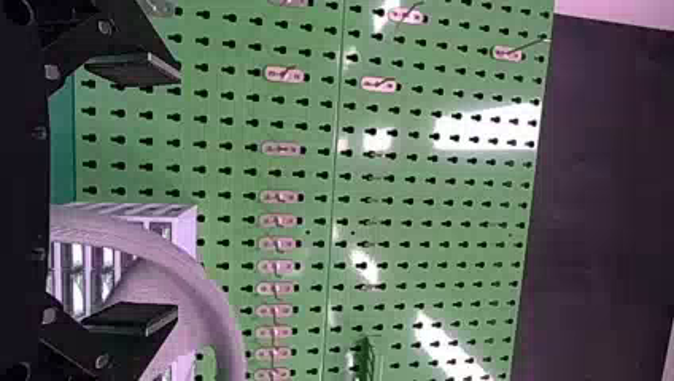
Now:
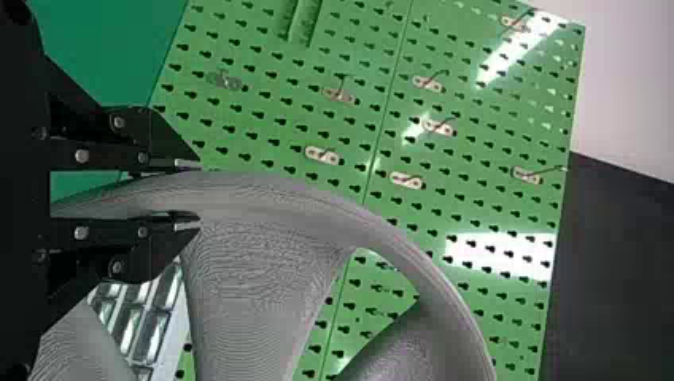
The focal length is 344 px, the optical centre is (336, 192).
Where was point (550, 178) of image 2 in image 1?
[533, 52]
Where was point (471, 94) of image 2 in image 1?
out of view
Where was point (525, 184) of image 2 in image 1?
[506, 64]
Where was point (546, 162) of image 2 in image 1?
[527, 34]
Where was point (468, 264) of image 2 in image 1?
[453, 159]
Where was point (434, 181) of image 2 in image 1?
[409, 79]
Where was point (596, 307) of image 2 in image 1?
[580, 174]
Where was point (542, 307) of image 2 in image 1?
[528, 186]
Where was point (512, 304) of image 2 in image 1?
[499, 189]
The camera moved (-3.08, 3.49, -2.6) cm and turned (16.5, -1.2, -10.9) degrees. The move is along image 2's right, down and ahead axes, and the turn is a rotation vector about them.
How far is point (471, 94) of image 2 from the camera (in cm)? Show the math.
Match in image 1: out of view, so can't triangulate
Depth by eye ≈ 82.8 cm
